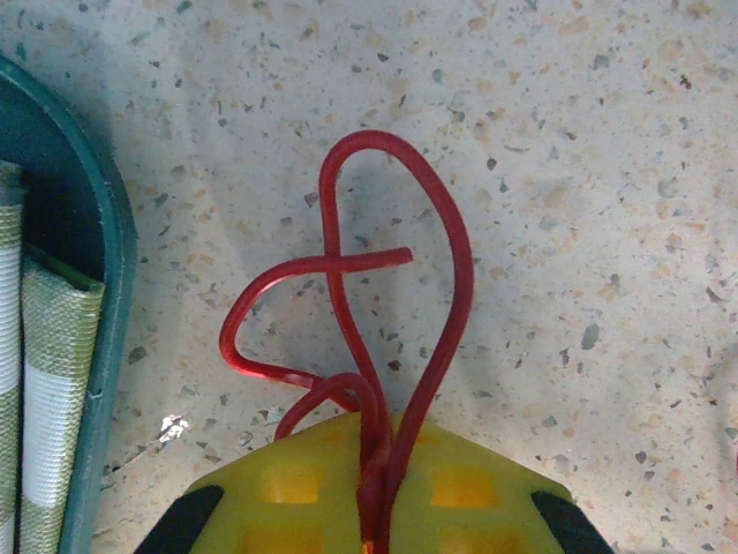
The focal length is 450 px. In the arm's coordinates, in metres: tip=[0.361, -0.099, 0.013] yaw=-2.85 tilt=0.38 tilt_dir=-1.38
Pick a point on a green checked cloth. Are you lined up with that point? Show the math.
Green checked cloth: pixel (62, 300)
Where the gripper would land: (374, 435)
Error right in the picture ≈ -0.051 m
Error up in the picture ≈ 0.032 m
Picture right, in the arm's axes = (cos(yaw), sin(yaw)) = (cos(-2.85), sin(-2.85)) = (-0.958, -0.287)
Picture up, in the arm's axes = (-sin(yaw), cos(yaw)) = (0.287, -0.958)
Move = error right × picture right + error up × picture up = -0.051 × (-0.958, -0.287) + 0.032 × (0.287, -0.958) = (0.058, -0.016) m
Target = tip + move = (0.361, -0.099) + (0.058, -0.016) = (0.419, -0.115) m
Length of the move = √(0.058² + (-0.016)²) = 0.060 m
Lined up (within 0.02 m)? 0.060 ≥ 0.02, so no
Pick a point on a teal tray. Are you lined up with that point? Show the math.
Teal tray: pixel (77, 208)
Where the gripper would land: (374, 435)
Error right in the picture ≈ -0.057 m
Error up in the picture ≈ 0.048 m
Picture right, in the arm's axes = (cos(yaw), sin(yaw)) = (cos(-2.85), sin(-2.85)) = (-0.958, -0.287)
Picture up, in the arm's axes = (-sin(yaw), cos(yaw)) = (0.287, -0.958)
Move = error right × picture right + error up × picture up = -0.057 × (-0.958, -0.287) + 0.048 × (0.287, -0.958) = (0.068, -0.030) m
Target = tip + move = (0.361, -0.099) + (0.068, -0.030) = (0.429, -0.129) m
Length of the move = √(0.068² + (-0.030)²) = 0.074 m
Lined up (within 0.02 m)? 0.074 ≥ 0.02, so no
